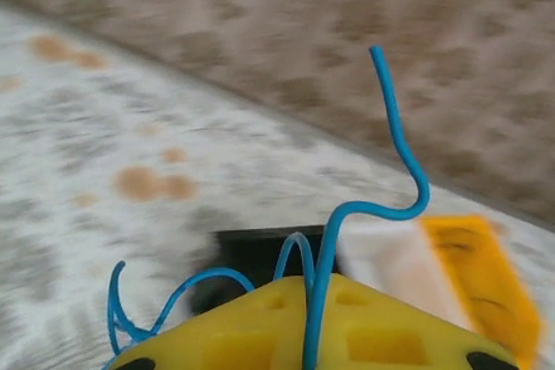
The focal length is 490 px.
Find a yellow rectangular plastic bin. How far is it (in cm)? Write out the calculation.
Position in the image: (501, 310)
Opposite edges: (448, 216), (533, 368)
Size in the image = √((533 - 448)² + (368 - 216)²) = 174 px
True size ≈ 18.3 cm
Distance from the camera = focal length · true size / size in the image = 490 · 18.3 / 174 = 51.5 cm
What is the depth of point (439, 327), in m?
0.07
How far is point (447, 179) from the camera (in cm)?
77.9
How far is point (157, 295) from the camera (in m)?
0.41
